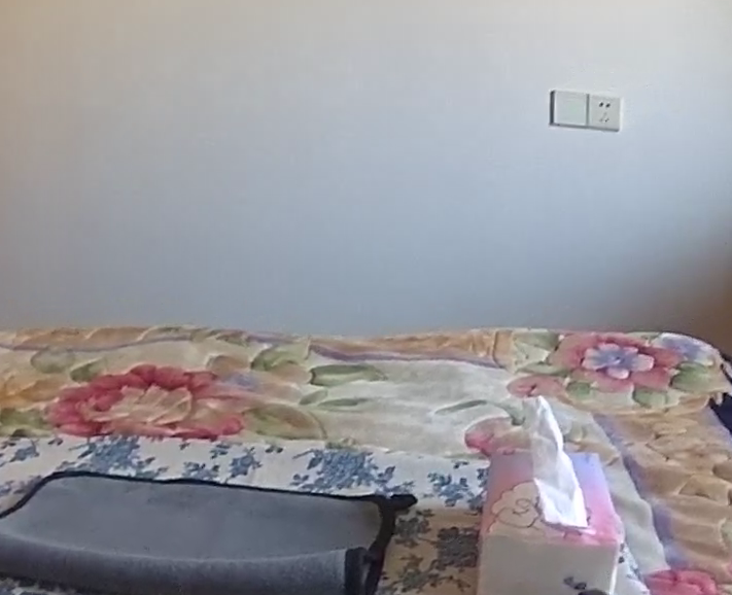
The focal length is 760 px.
Quick one: pixel (558, 183) or pixel (514, 355), which is farther out from the camera?
Answer: Pixel (558, 183).
How far apart, point to point, are pixel (521, 146) and pixel (514, 355) (cm)? Roughly is fine. Write numbers in words.
Answer: Eighty-five centimetres.
What distance is there between pixel (292, 158) and pixel (558, 183) (cm)? Roughly is fine. Write numbers in words.
Answer: Sixty-three centimetres.
Please give distance of pixel (133, 316) from pixel (589, 291). Answer in cm. Roughly is fine. Write numbers in words.
Answer: One hundred fifteen centimetres.
From the viewpoint of this shot, is pixel (32, 404) under 70 centimetres away?
Answer: No.
Could you estimate how far pixel (292, 158) is from the camera (cm)? Roughly is fine. Write numbers in words.
Answer: One hundred eighty-one centimetres.
What distance is pixel (589, 291) from the camera at (cm)? Roughly is fine. Write numbers in words.
Answer: One hundred eighty centimetres.
From where this photo was taken, how far away is pixel (521, 146) (cm)? Roughly is fine. Write numbers in words.
Answer: One hundred seventy-six centimetres.
